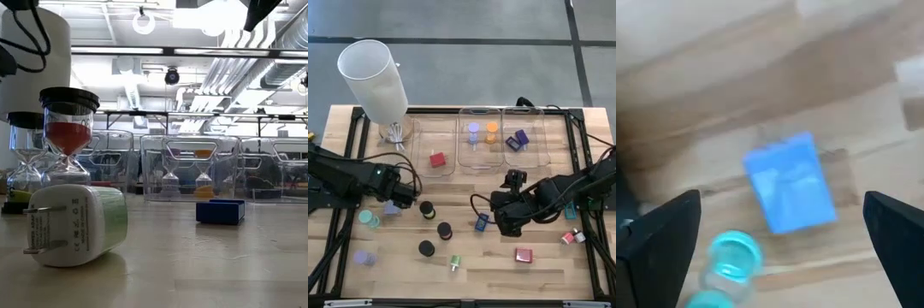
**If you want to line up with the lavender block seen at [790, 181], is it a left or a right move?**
Right.

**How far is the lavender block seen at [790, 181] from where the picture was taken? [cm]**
17.5 centimetres.

